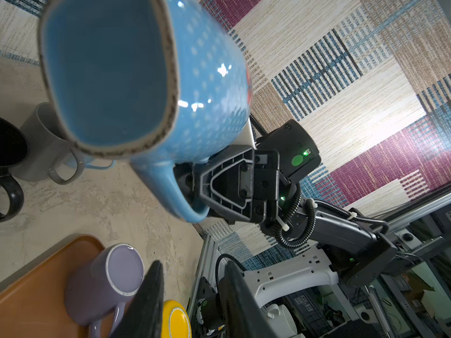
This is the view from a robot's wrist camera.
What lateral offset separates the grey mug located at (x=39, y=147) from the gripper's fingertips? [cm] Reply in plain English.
To be in line with the grey mug located at (x=39, y=147), the fingertips should slide 24 cm to the left.
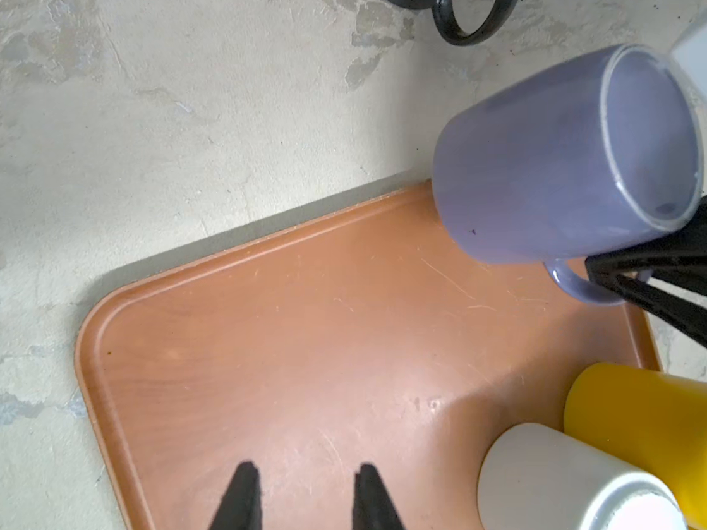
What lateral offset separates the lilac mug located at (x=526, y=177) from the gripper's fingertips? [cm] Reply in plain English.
To be in line with the lilac mug, the fingertips should slide 10 cm to the right.
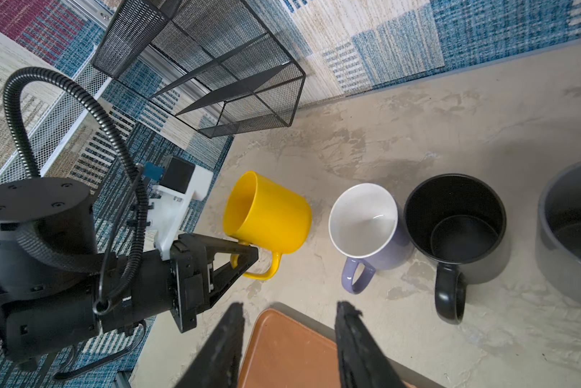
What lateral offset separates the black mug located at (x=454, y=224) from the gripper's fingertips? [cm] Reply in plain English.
To be in line with the black mug located at (x=454, y=224), the fingertips should slide 20 cm to the right.
